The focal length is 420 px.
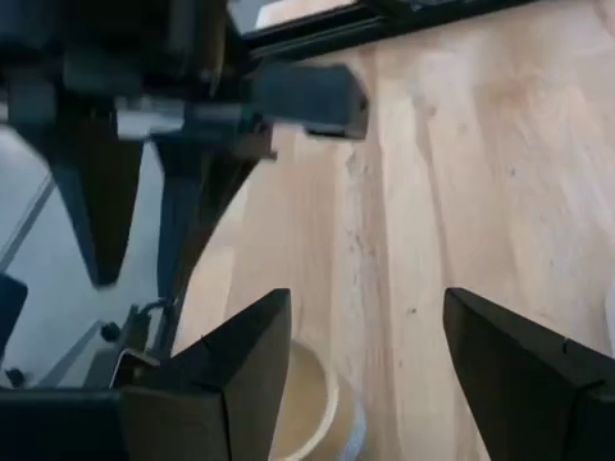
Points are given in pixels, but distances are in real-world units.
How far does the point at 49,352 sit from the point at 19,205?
98.2 centimetres

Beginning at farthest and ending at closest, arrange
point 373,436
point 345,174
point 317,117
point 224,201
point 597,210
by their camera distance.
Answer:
point 345,174
point 597,210
point 373,436
point 224,201
point 317,117

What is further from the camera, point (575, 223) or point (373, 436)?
point (575, 223)

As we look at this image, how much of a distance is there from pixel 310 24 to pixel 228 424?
1.896 feet

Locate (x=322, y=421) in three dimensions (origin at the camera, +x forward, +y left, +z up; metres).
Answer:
(0.172, -0.006, -0.080)

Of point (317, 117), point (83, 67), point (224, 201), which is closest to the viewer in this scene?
point (317, 117)

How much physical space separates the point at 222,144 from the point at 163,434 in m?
0.119

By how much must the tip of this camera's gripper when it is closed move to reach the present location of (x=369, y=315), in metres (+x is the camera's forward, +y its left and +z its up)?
(0.202, -0.032, -0.045)

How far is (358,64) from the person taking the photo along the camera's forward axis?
500 millimetres

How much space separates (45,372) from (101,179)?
1.581 metres

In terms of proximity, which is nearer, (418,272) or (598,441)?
(598,441)

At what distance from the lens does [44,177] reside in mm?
2196

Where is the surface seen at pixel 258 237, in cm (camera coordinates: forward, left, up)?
(39.1, 4.6, -0.7)

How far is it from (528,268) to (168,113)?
10.28 inches

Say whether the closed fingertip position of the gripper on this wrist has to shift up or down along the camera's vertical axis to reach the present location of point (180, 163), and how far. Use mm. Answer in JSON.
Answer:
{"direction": "up", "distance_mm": 44}

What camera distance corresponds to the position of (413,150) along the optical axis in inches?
15.42

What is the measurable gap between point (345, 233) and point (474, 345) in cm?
27.6

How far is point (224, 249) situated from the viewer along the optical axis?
1.302ft

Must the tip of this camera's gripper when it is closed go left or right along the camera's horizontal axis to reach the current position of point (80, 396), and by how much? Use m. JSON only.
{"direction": "left", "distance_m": 0.035}

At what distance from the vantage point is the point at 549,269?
28.6 centimetres

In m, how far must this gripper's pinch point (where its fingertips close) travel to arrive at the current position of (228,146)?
0.078

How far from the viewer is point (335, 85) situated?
0.131 m

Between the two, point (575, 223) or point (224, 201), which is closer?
point (224, 201)

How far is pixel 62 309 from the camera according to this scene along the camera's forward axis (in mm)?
1596

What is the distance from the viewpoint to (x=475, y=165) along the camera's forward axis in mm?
357

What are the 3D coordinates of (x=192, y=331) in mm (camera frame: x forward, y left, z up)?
(354, 97, -85)

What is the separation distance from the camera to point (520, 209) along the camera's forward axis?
0.320m
